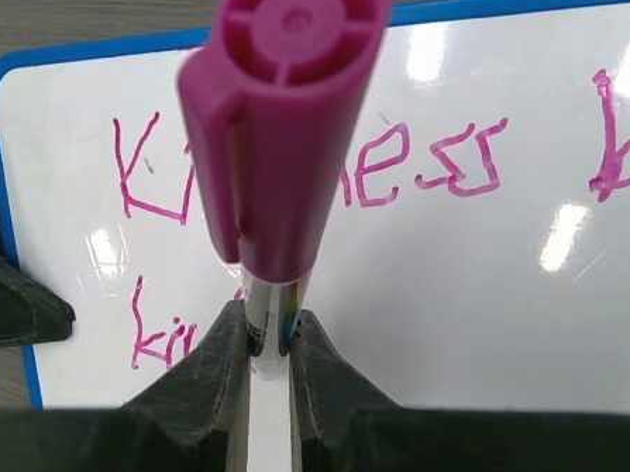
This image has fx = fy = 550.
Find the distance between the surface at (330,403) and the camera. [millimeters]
82 mm
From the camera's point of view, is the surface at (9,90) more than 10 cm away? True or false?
True
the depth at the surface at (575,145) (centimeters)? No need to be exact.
15 cm
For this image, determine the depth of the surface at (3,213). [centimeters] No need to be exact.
21 cm
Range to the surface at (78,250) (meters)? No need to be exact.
0.20 m
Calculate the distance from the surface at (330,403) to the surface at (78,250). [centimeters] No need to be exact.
15 cm
